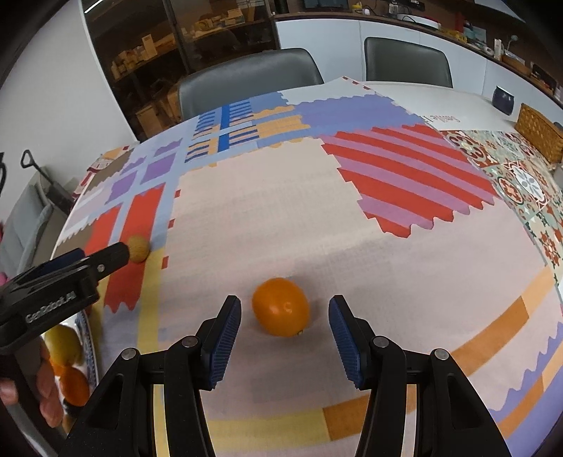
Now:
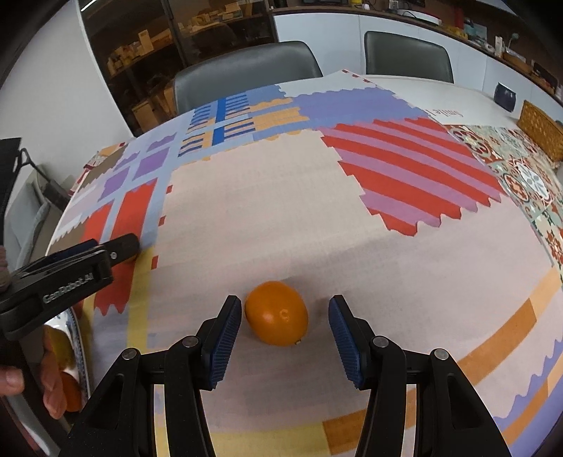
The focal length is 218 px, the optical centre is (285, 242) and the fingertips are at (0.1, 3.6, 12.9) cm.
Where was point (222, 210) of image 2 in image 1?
[228, 214]
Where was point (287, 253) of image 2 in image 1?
[289, 253]
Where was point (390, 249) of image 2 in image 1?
[384, 250]
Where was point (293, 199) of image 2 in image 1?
[295, 204]
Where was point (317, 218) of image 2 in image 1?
[318, 222]
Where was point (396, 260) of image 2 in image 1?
[390, 260]
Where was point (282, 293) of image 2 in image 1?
[286, 288]
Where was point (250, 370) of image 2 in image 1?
[256, 360]
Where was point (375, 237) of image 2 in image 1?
[371, 239]
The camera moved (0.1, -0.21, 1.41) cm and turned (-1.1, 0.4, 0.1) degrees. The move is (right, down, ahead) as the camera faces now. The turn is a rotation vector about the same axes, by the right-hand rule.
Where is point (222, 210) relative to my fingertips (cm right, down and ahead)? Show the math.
Match in image 1: (228, 214)
Lens distortion: small
With the camera's turn undone = (228, 214) rotated by (1.1, -0.4, -0.1) degrees = (226, 210)
Disparity in x = 226 − 222 = 4 px, too small to triangulate
Estimated depth ≈ 18.5 cm
Right of the camera ≈ -5.6 cm
Down from the camera ≈ -2.8 cm
Offset = (right, down, depth) − fingertips = (-5.6, -2.8, 18.5) − (0.1, 3.6, 12.9) = (-5.7, -6.4, 5.6) cm
Between the fingers? no
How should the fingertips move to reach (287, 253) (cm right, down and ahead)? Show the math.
Match in image 1: (289, 253)
Lens distortion: small
With the camera's turn undone = (289, 253) rotated by (1.1, -0.4, -0.1) degrees = (287, 249)
Disparity in y = 249 − 253 = -4 px, too small to triangulate
Estimated depth ≈ 15.1 cm
Right of the camera = (x − centre x) × depth / focal length = (287 − 285) × 15.1 / 218 = 0.1 cm
Down from the camera = (y − centre y) × depth / focal length = (253 − 242) × 15.1 / 218 = 0.8 cm
Offset = (right, down, depth) − fingertips = (0.1, 0.8, 15.1) − (0.1, 3.6, 12.9) = (0.0, -2.8, 2.2) cm
Between the fingers? no
